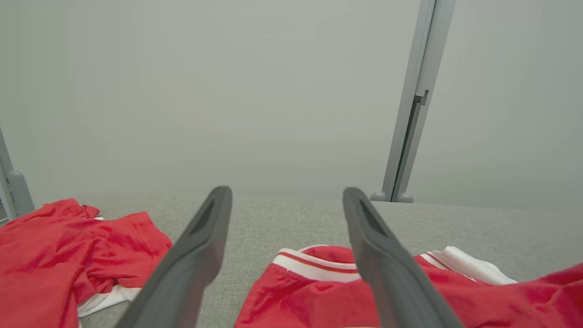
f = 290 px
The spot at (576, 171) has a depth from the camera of 71.4 cm.
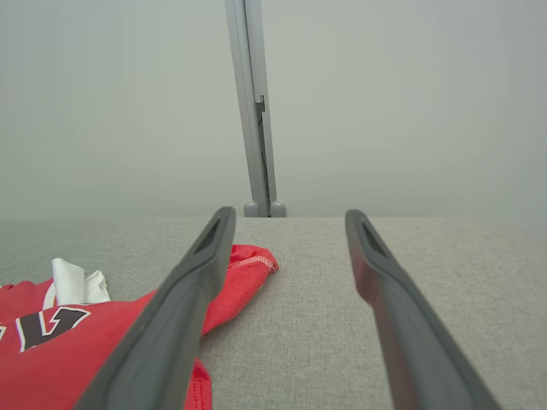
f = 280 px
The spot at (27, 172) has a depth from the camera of 79.7 cm.
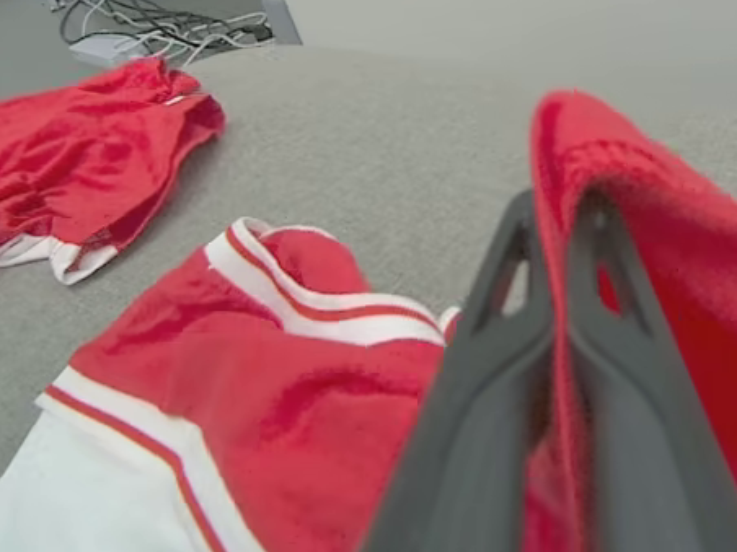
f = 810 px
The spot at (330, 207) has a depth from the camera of 36.7 cm.
